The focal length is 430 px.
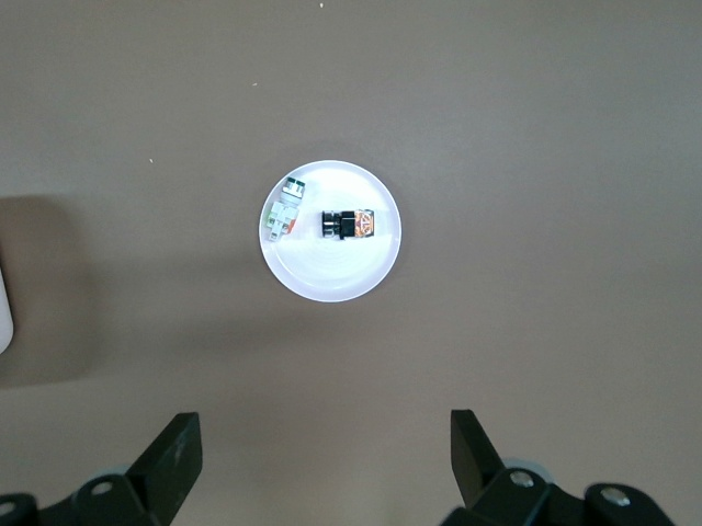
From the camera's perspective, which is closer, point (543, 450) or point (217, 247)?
point (217, 247)

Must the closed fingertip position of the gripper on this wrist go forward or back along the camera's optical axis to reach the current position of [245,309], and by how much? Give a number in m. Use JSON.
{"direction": "forward", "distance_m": 0.418}

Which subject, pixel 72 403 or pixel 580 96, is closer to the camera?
pixel 580 96

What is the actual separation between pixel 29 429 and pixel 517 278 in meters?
0.72

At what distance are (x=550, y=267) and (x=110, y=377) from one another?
0.63m

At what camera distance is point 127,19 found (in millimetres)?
525

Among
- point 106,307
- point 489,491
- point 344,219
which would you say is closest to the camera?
point 489,491

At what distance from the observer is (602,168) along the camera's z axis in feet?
1.86

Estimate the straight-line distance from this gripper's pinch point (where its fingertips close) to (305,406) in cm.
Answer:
46.4

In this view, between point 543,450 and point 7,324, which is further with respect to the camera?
point 543,450

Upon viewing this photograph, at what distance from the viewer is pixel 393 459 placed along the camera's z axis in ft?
2.02

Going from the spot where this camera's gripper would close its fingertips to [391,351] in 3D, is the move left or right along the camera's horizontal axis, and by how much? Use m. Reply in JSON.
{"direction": "right", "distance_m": 0.063}

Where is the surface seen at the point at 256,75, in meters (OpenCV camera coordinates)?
(-0.124, -0.242, 0.539)

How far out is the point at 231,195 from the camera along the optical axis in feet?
1.83

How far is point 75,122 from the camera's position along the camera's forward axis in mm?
541

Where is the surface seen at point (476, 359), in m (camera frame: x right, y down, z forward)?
(0.174, 0.135, 0.599)

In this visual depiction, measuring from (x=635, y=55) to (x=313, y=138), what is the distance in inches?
17.04

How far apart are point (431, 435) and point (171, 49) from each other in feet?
2.06

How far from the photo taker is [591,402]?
613 millimetres

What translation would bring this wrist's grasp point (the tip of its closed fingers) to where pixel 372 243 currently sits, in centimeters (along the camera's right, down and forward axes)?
(3.6, -8.8, 40.7)

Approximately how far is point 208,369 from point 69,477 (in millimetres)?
263

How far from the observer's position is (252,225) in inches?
22.27

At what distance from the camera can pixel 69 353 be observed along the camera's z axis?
583 mm

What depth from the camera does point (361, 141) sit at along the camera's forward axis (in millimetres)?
555

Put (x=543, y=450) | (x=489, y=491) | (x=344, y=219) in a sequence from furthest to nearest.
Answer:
(x=543, y=450), (x=344, y=219), (x=489, y=491)

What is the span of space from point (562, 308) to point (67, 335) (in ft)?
2.25

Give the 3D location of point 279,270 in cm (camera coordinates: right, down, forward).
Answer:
(-9.8, 0.7, 56.3)
